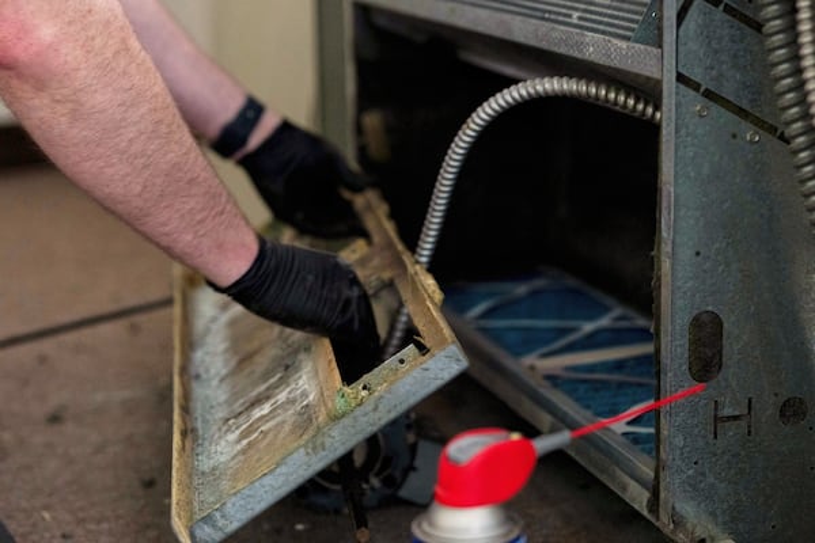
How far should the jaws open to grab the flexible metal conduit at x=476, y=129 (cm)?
Approx. 1.9 centimeters.
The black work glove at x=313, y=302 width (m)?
Approx. 0.090 meters.
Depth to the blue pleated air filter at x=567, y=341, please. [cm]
Approx. 249.1 centimeters.
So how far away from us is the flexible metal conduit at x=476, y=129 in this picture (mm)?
Approx. 1998 millimeters.
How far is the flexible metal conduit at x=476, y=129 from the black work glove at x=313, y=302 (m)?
Approx. 0.261 meters.
